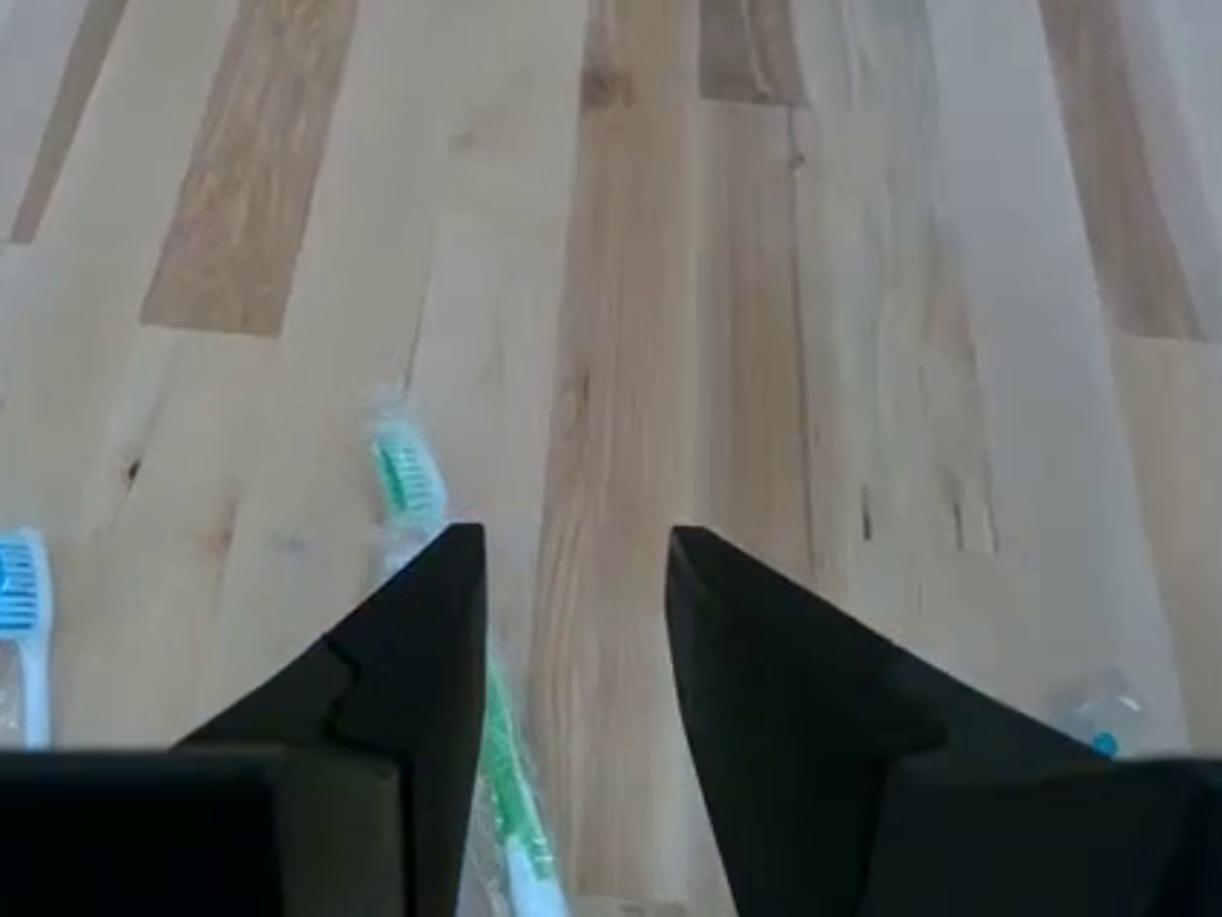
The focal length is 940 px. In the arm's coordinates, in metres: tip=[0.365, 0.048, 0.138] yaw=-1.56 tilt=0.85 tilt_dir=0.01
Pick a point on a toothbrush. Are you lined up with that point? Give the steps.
Toothbrush: pixel (18, 584)
Spot straight below the gripper: (528, 744)
Error right in the picture ≈ -0.135 m
Error up in the picture ≈ 0.036 m
Picture right, in the arm's axes = (cos(yaw), sin(yaw)) = (cos(-1.56), sin(-1.56)) = (0.011, -1.000)
Picture up, in the arm's axes = (-sin(yaw), cos(yaw)) = (1.000, 0.011)
Move = error right × picture right + error up × picture up = -0.135 × (0.011, -1.000) + 0.036 × (1.000, 0.011) = (0.035, 0.135) m
Target = tip + move = (0.365, 0.048) + (0.035, 0.135) = (0.400, 0.183) m
Length of the move = √(0.035² + 0.135²) = 0.139 m
Lined up (within 0.02 m)? 0.139 ≥ 0.02, so no
